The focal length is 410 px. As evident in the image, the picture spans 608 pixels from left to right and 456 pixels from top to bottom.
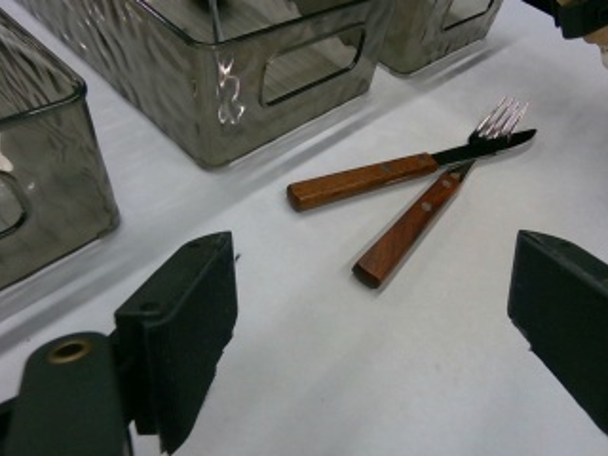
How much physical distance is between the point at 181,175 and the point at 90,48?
4.14 inches

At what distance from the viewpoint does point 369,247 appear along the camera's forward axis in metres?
0.220

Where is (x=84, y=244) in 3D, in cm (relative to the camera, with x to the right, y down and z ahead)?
(-9.9, 0.7, 19.6)

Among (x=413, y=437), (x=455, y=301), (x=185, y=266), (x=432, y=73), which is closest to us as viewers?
(x=185, y=266)

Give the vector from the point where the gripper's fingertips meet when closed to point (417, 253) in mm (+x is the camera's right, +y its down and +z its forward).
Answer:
(42, 6, 110)

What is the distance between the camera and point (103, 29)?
0.770ft

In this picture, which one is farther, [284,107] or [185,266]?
[284,107]

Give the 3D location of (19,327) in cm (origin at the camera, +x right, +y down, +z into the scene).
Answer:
(-11.3, 4.0, 17.5)

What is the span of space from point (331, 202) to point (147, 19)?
0.125 m

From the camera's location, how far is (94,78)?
0.273 metres

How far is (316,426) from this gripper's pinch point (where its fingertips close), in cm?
8.9

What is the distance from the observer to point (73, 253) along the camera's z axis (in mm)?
197

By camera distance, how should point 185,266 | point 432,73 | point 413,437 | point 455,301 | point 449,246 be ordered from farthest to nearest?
point 432,73, point 449,246, point 455,301, point 413,437, point 185,266

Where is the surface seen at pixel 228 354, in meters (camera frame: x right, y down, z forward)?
(-0.031, 0.053, 0.178)

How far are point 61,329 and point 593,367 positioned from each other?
7.28 inches

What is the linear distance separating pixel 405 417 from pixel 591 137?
0.949ft

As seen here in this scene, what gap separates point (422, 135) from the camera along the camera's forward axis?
0.940 ft

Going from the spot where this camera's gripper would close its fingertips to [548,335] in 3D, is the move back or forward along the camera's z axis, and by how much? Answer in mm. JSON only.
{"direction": "back", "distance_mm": 29}

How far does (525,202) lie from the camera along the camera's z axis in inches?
10.20

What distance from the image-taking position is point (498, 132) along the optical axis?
298 millimetres

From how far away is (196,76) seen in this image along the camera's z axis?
0.626ft

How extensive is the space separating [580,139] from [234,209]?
282mm

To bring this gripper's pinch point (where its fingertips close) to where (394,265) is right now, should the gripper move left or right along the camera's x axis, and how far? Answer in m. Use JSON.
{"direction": "right", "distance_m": 0.026}

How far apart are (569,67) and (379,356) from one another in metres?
0.380

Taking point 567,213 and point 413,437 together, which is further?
point 567,213

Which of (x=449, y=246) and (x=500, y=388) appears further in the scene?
(x=449, y=246)

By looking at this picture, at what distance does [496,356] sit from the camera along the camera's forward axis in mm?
190
